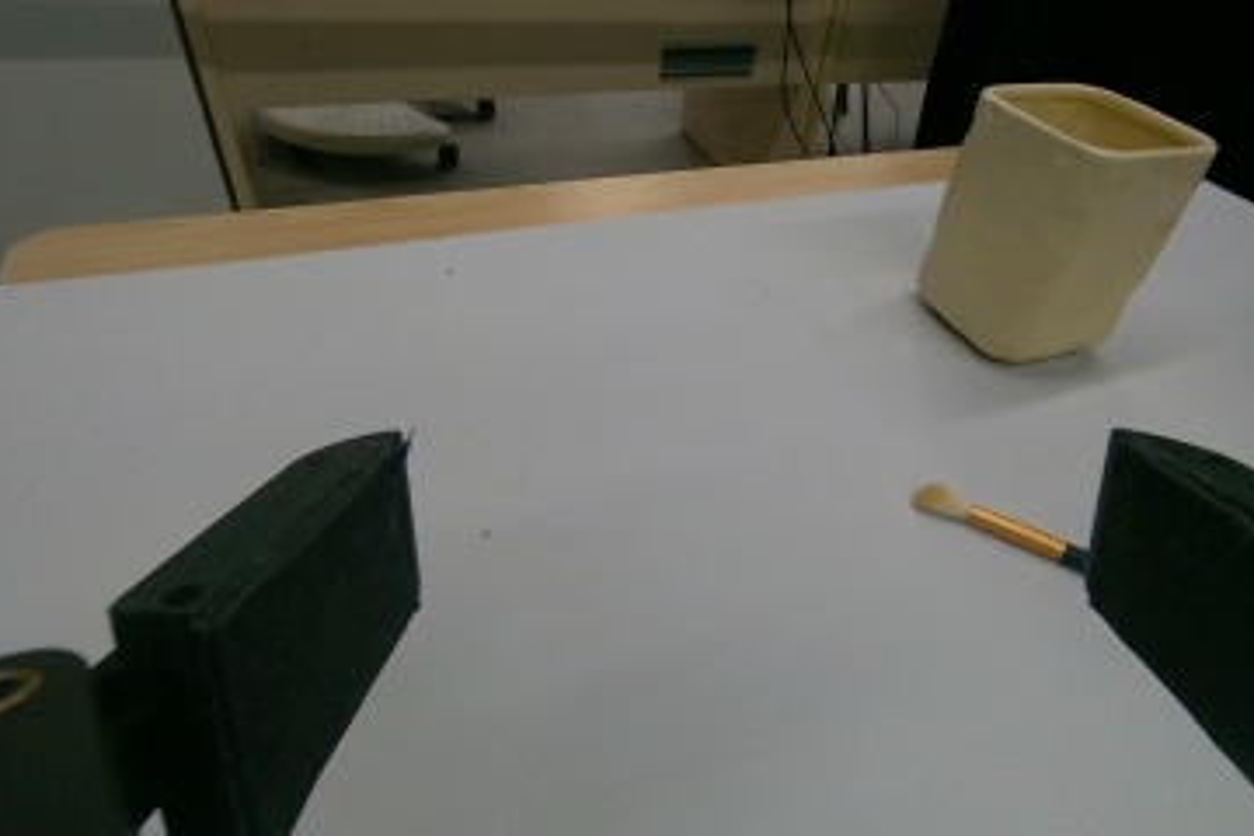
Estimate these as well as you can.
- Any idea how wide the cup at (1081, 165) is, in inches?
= 3.8
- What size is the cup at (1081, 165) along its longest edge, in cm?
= 13.8
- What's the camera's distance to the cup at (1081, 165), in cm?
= 29.6
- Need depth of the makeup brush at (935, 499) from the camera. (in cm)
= 28.7
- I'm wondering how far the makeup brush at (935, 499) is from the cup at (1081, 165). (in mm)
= 145
